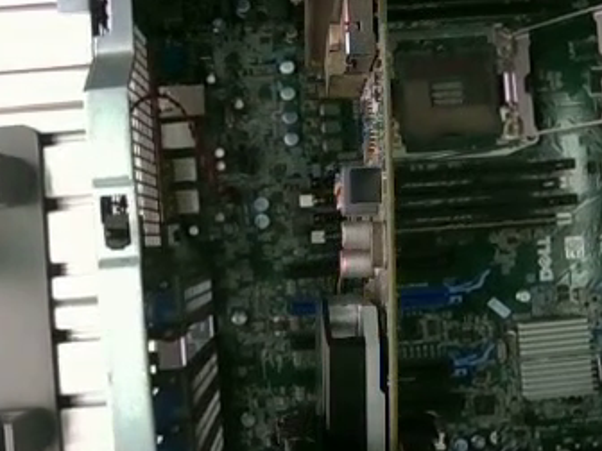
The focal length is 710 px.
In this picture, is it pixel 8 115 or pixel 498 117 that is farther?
pixel 8 115

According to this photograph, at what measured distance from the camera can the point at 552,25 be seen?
408 mm

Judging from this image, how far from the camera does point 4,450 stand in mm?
405

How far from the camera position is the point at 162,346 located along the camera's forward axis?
0.976 ft

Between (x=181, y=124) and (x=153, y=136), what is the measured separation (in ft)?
0.065

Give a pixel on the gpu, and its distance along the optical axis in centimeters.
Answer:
(359,374), 14.4 centimeters

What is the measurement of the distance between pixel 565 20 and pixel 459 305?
17.8 centimetres

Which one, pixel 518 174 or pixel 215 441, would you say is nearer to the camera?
pixel 215 441

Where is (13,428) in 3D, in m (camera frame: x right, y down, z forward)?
(-0.156, 0.111, 0.389)

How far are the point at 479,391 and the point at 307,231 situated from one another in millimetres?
136

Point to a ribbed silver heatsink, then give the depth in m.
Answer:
(554, 357), 0.401 m

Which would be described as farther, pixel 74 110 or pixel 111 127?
pixel 74 110

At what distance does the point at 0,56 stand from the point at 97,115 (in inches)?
8.40

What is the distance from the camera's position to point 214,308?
1.338 feet

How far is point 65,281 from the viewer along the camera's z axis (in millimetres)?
431

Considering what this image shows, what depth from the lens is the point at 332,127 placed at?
15.88 inches

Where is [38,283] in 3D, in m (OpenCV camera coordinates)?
(-0.157, 0.035, 0.428)

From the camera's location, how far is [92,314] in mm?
430

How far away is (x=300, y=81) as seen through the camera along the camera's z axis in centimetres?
40.9
